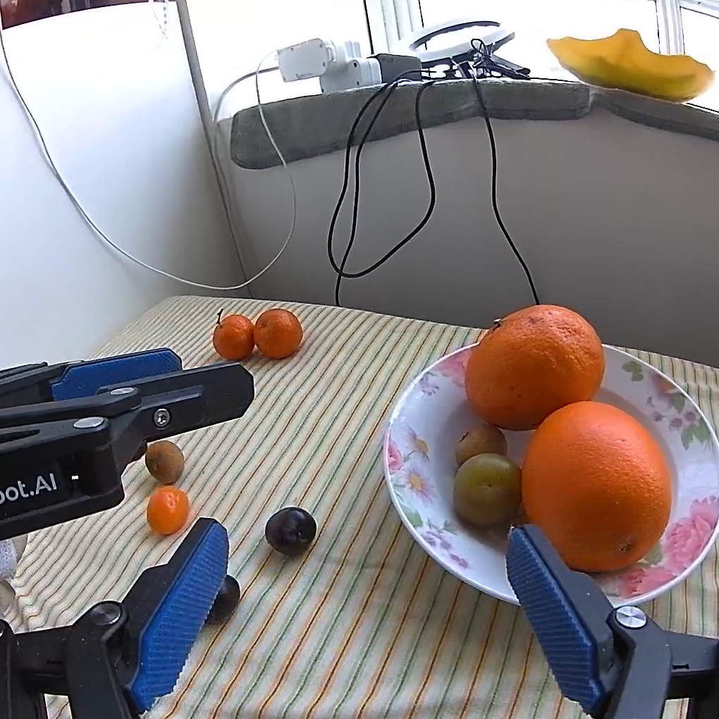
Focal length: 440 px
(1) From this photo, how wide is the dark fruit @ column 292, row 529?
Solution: ~0.023 meters
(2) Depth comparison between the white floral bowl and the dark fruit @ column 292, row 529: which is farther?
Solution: The white floral bowl
